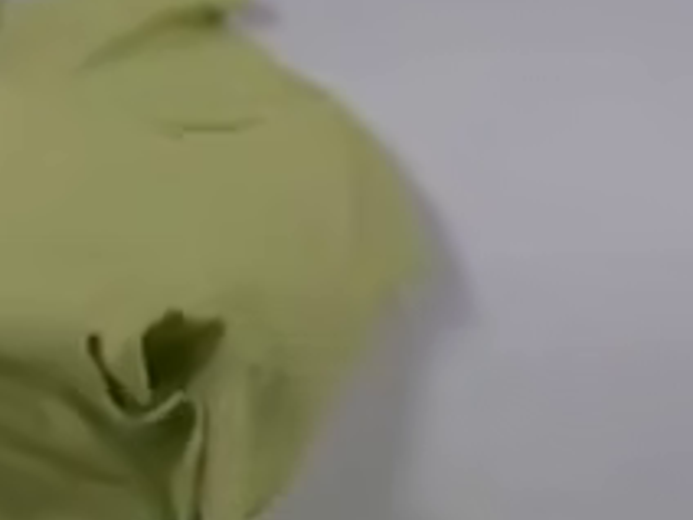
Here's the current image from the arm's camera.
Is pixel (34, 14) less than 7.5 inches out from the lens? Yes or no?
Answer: No
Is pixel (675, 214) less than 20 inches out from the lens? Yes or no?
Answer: Yes
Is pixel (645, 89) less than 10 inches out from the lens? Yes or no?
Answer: No
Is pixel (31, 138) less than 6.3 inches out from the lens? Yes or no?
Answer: No
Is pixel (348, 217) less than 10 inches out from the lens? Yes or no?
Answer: No
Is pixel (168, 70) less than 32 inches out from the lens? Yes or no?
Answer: Yes
